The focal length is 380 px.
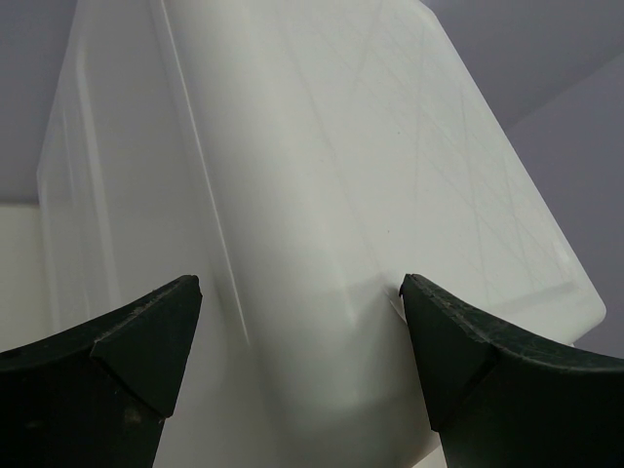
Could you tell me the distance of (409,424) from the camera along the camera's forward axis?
0.127 m

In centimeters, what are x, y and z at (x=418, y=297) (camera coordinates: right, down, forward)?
(3.5, 2.0, 12.8)

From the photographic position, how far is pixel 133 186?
0.749ft

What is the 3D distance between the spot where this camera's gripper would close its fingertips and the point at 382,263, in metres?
0.036

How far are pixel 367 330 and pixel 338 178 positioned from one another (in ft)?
0.226

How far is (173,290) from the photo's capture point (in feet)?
0.407

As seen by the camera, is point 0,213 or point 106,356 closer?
point 106,356

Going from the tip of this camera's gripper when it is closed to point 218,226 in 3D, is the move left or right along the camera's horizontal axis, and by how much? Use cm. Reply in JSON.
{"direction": "left", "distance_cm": 3.2}

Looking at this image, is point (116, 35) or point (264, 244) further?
point (116, 35)

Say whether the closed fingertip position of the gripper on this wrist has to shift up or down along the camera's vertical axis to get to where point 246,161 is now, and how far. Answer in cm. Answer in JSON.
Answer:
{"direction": "up", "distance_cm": 4.8}

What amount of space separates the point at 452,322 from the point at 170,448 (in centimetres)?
16.0

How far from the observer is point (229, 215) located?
0.150m

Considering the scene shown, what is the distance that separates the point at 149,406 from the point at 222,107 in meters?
0.119

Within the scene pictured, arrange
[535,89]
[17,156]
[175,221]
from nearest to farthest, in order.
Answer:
1. [175,221]
2. [17,156]
3. [535,89]

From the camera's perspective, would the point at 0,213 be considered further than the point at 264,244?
Yes

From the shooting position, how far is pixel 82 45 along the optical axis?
30.7 cm

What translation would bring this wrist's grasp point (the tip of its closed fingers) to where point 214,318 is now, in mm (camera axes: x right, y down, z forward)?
(-35, 16, 6)

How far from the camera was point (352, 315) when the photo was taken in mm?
135

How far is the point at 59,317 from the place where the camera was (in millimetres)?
381

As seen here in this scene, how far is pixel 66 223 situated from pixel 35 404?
34.7 centimetres

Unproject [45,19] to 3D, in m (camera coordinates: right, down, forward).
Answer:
(-0.230, -0.188, 0.323)

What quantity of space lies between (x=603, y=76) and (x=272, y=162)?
29.82 inches

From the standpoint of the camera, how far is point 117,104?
251mm

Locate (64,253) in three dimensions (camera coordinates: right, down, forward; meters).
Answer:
(-0.239, 0.014, 0.361)

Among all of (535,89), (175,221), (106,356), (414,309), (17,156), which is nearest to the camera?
(106,356)

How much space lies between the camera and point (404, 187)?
20.4 centimetres

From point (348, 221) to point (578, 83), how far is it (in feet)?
2.426
